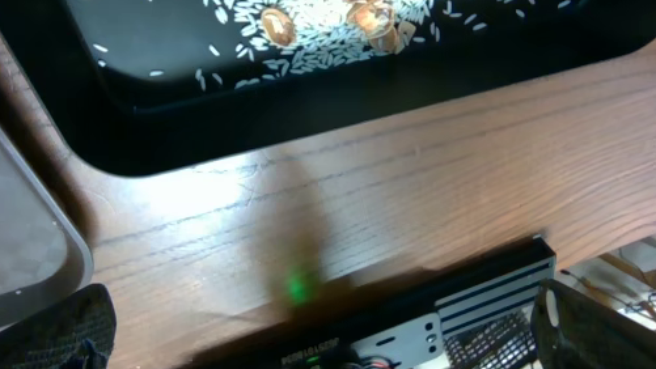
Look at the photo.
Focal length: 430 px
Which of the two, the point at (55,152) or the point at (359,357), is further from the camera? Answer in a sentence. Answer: Between the point at (55,152) and the point at (359,357), the one lying at greater depth is the point at (359,357).
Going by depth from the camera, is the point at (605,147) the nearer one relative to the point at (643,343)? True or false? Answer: False
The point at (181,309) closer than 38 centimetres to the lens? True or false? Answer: True
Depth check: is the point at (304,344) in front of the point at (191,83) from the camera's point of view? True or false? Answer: False
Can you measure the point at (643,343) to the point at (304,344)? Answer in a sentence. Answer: The estimated distance from the point at (304,344) to the point at (643,343) is 28.4 centimetres.
